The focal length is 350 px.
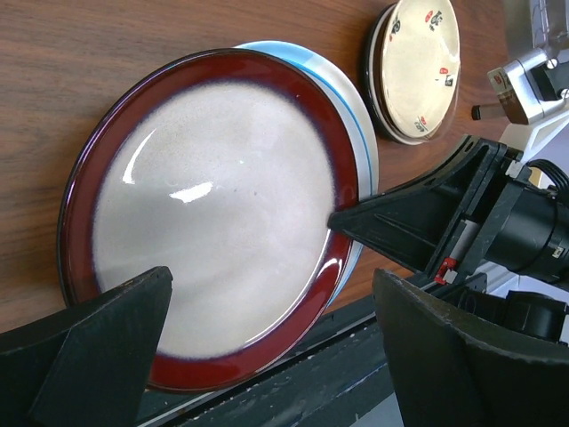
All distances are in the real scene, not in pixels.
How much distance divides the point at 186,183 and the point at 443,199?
17.2cm

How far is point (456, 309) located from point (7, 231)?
225mm

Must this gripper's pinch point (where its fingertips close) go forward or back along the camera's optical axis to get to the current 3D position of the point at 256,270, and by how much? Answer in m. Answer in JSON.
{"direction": "forward", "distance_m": 0.094}

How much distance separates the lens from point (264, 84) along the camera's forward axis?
8.22 inches

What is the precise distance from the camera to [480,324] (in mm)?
86

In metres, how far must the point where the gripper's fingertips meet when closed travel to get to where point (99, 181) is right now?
0.091

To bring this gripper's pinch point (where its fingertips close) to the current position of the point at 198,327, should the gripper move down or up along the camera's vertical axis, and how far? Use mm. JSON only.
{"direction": "down", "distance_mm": 45}

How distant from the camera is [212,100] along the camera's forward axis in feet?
0.625

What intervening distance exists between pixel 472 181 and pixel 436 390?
17.1cm

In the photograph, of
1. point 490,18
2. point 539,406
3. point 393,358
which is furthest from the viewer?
point 490,18

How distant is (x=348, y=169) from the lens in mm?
269

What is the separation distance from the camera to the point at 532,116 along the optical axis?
222mm

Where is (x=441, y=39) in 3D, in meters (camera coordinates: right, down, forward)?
(0.174, -0.204, 0.395)

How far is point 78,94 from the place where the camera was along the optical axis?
20.5 cm

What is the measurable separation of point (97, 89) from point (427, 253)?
24.6cm

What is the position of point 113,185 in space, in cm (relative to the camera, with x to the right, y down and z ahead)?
(-8.6, -1.5, 16.7)

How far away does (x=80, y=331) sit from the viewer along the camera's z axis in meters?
0.082

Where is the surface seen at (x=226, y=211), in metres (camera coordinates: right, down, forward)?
(-0.040, -0.003, 0.219)

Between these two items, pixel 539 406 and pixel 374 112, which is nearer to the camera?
pixel 539 406

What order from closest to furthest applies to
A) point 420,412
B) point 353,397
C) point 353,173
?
point 420,412, point 353,173, point 353,397

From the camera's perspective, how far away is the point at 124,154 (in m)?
0.167

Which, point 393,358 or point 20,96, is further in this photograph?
point 20,96

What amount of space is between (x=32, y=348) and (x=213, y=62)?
15.4 centimetres

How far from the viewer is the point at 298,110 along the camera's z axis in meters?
0.232

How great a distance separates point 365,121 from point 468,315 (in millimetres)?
214

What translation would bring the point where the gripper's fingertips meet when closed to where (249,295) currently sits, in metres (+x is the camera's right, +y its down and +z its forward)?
(-0.020, 0.031, 0.092)

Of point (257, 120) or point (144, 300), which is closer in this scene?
point (144, 300)
